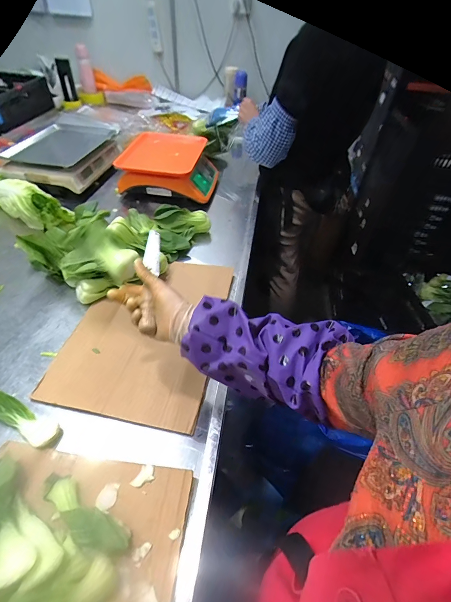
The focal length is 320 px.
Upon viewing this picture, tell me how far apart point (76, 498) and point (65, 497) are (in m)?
0.014

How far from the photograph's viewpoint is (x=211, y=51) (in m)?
1.371

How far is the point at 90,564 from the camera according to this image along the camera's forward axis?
36.9 centimetres

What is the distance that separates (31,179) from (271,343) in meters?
0.905

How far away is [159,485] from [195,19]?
1677mm

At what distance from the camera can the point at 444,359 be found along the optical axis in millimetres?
225

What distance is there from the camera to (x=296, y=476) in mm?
1011

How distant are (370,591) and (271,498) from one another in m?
1.079

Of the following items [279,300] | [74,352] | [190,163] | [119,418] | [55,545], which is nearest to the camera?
[55,545]

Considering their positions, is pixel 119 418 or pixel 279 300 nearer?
pixel 119 418

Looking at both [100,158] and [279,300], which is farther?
[279,300]

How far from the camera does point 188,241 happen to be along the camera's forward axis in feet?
2.684

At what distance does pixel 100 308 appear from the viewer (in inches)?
25.82

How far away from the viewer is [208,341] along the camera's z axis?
40.3 centimetres

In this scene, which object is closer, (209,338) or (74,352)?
(209,338)

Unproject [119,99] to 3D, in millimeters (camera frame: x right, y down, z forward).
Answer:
(-506, -958, 1508)

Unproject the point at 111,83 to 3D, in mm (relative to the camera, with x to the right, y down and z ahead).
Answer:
(-558, -1065, 1551)

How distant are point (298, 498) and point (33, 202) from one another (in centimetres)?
116.9

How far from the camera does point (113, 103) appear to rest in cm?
154.2

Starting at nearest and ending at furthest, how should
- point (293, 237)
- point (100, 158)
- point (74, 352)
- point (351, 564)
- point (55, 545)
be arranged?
point (351, 564), point (55, 545), point (74, 352), point (100, 158), point (293, 237)

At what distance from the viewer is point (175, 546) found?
39.6 centimetres

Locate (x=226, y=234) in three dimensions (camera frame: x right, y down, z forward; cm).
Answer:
(0.3, -18.7, 89.1)

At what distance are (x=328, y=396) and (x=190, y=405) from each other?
26.3cm
